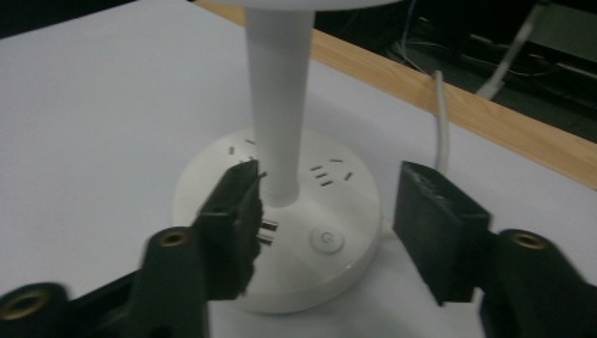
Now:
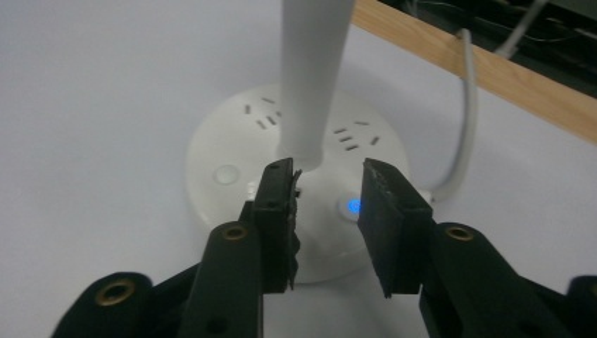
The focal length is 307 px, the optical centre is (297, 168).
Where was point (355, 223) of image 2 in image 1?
[331, 253]
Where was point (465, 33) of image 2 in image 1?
[438, 74]
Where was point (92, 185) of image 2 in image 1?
[87, 224]
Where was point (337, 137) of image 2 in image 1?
[313, 174]
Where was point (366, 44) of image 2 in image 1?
[346, 87]
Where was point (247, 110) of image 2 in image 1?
[231, 151]
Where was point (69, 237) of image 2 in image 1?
[62, 274]
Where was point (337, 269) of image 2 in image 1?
[312, 298]
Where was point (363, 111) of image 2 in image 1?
[338, 150]
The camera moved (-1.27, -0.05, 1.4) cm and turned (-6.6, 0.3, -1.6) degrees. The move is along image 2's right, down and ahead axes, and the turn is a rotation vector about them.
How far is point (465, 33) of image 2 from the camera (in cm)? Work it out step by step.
In image 1: (438, 74)
Lens distortion: small
Without the rotation = (438, 74) rotated by (6.6, -0.3, 1.6) degrees = (445, 38)
Shift in x = 445 - 465 = -20 px
Pixels from centre = 445 - 297 = 148 px
Depth = (focal length * move right - pixels from centre * move ahead) / shift = (307 * (-1.27) - 148 * 1.4) / (-20) = (-389.89 - 207.2) / (-20) = -597.09 / (-20) = 29.9 cm
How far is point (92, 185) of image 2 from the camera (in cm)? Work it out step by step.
In image 1: (87, 224)
Lens distortion: small
Without the rotation = (87, 224) rotated by (6.6, -0.3, 1.6) degrees = (86, 182)
Shift in x = 86 - 92 = -6 px, too small to triangulate
Depth ≈ 17.1 cm
